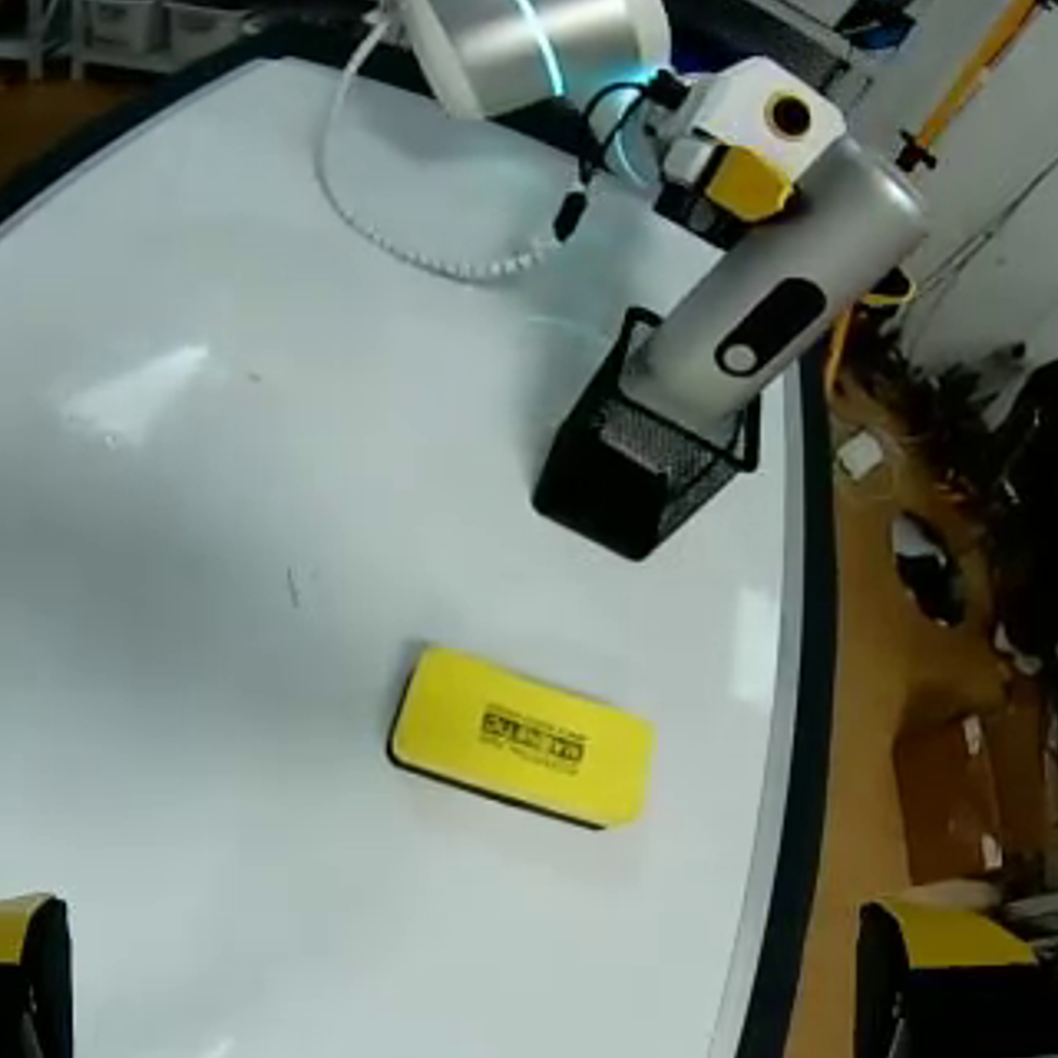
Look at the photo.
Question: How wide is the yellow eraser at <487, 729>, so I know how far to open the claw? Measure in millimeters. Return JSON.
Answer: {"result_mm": 51}

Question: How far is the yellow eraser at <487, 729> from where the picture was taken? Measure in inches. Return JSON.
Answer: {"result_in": 11.1}

